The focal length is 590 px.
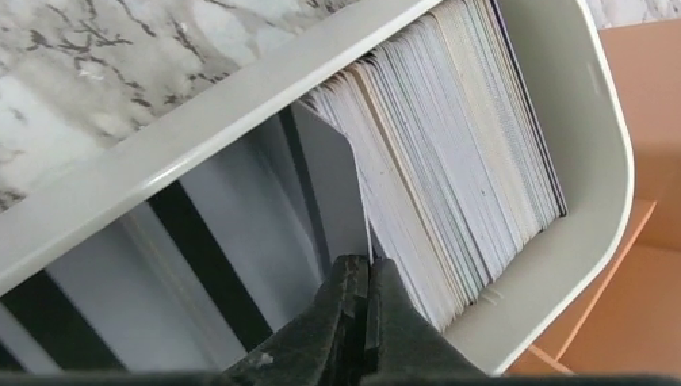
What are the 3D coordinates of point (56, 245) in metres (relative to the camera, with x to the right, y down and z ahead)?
(-0.048, 0.009, 0.104)

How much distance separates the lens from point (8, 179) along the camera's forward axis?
0.561 feet

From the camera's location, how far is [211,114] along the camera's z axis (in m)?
0.139

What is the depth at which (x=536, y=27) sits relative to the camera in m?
0.168

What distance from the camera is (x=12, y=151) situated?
17.1 cm

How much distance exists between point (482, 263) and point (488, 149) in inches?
1.40

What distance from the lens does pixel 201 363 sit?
186 millimetres

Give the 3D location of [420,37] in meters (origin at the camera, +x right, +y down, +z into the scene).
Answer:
(0.022, -0.042, 0.159)

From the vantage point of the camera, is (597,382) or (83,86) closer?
(597,382)

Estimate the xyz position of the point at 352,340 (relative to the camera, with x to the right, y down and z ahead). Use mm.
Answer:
(2, 23, 92)

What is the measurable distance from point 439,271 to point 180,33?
0.358ft

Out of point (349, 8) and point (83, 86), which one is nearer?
point (83, 86)

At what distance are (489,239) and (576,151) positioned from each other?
4.1 centimetres

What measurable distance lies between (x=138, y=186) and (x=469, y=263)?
10.5cm

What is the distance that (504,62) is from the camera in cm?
17.3

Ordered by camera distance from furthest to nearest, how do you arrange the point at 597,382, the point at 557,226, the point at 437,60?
1. the point at 557,226
2. the point at 437,60
3. the point at 597,382

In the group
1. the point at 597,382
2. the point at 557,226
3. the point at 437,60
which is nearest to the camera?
the point at 597,382

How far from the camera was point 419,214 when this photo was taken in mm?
167

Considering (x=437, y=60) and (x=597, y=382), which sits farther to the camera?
(x=437, y=60)

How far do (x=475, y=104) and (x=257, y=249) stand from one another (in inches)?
3.23

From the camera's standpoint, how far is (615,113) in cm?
16.8

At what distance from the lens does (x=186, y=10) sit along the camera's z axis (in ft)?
0.621

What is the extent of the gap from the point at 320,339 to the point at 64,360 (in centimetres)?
10.8
